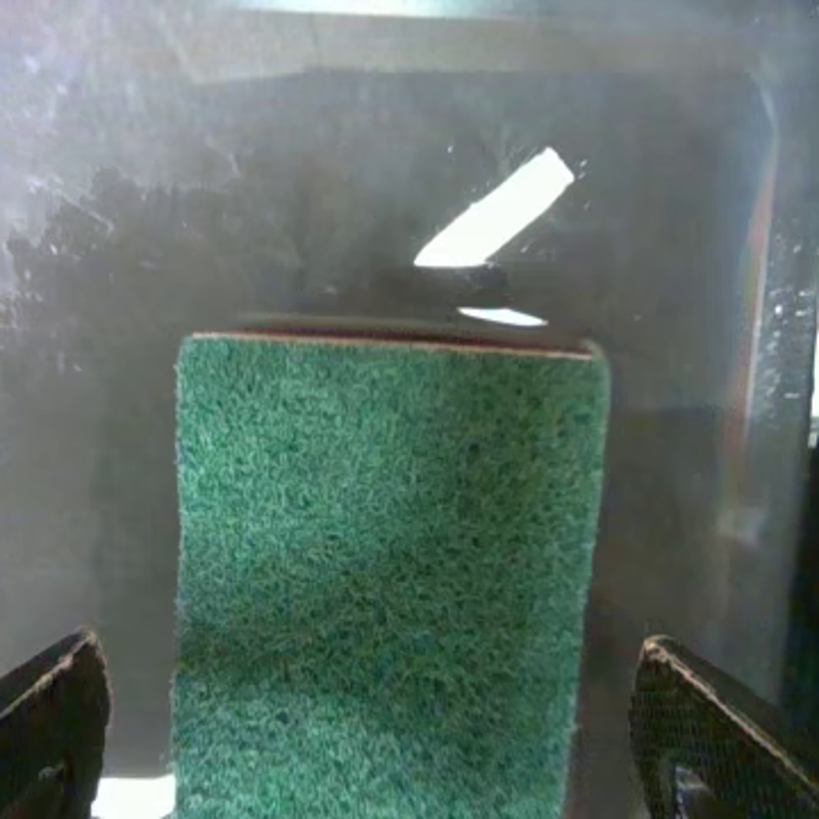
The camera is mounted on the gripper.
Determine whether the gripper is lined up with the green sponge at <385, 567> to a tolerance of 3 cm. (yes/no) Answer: Yes.
